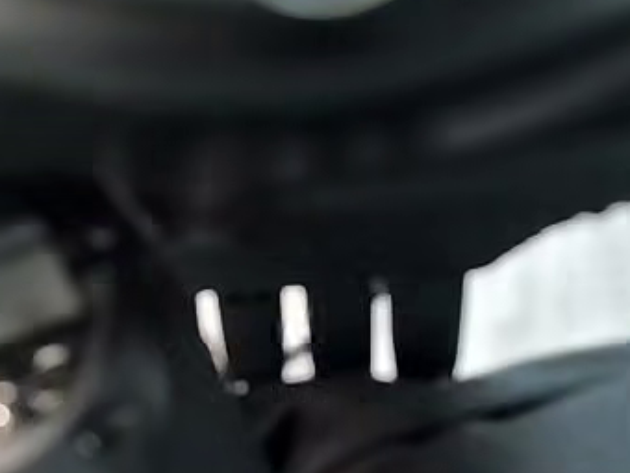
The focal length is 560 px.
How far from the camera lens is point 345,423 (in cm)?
10.1

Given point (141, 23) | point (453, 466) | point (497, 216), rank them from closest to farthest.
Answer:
point (141, 23), point (497, 216), point (453, 466)

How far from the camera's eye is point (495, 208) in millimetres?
64

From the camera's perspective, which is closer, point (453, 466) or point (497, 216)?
point (497, 216)

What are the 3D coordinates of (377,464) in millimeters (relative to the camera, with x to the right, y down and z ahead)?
(11, 40, 93)

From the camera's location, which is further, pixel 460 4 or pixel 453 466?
pixel 453 466

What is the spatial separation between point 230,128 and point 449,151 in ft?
0.07

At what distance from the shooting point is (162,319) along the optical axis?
0.06 m

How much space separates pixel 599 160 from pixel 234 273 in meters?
0.04

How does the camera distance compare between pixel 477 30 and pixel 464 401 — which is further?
pixel 464 401

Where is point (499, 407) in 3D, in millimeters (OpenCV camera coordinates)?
(34, 32, 99)

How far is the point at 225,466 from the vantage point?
0.07m

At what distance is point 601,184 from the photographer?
0.206 feet

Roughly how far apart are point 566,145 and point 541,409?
6.1 centimetres

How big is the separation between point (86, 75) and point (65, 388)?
29mm

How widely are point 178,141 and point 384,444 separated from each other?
6.8 centimetres

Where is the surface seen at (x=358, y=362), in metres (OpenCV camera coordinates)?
(0.009, 0.026, 0.112)

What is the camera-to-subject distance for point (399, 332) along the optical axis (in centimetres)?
10.8

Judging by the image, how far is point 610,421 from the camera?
9.6 centimetres

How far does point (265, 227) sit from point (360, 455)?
0.179 feet

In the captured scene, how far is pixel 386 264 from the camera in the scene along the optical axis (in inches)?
2.75

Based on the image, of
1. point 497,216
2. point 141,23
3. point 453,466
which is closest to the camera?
point 141,23

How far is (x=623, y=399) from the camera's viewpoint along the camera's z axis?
0.10 meters
